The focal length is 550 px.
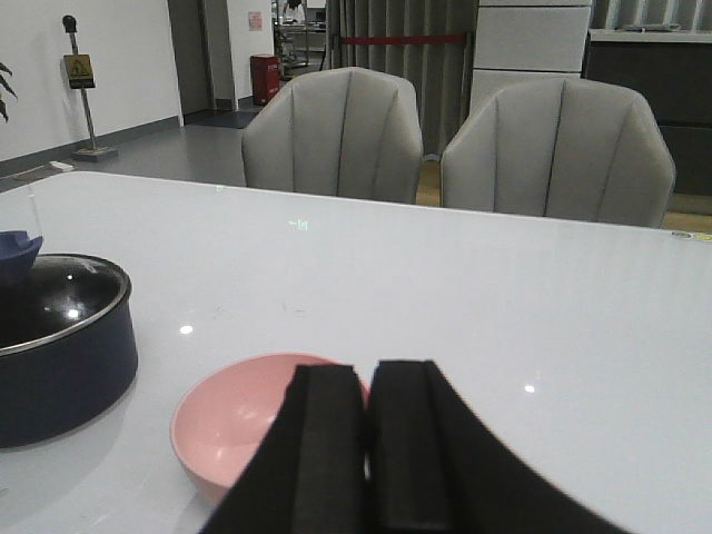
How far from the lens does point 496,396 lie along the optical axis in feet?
1.55

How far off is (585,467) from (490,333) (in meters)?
0.18

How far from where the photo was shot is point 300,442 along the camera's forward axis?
0.282ft

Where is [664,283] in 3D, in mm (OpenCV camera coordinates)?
(375, 35, 665)

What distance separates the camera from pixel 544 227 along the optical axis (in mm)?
833

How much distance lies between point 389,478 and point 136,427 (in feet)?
1.34

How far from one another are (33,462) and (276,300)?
0.28 meters

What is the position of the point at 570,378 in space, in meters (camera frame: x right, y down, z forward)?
(0.195, 0.112, 0.495)

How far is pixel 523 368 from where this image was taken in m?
0.51

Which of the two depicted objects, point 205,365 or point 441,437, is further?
point 205,365

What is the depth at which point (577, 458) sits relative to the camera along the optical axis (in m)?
0.41

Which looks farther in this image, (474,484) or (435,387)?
(435,387)

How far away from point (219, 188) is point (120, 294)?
594 millimetres

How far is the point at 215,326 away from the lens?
1.891 feet

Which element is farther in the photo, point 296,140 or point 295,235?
point 296,140

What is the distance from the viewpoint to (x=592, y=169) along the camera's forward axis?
3.976 feet

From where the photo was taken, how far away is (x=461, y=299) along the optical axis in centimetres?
63.0

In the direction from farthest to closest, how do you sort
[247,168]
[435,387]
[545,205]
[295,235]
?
[247,168], [545,205], [295,235], [435,387]

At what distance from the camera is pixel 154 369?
19.88 inches

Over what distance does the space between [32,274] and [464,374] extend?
39.9 cm

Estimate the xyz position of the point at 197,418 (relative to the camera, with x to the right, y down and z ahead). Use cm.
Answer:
(-10.6, 11.2, 37.6)

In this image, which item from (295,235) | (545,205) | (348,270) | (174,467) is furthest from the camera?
(545,205)

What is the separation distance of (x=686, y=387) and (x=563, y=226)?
390mm
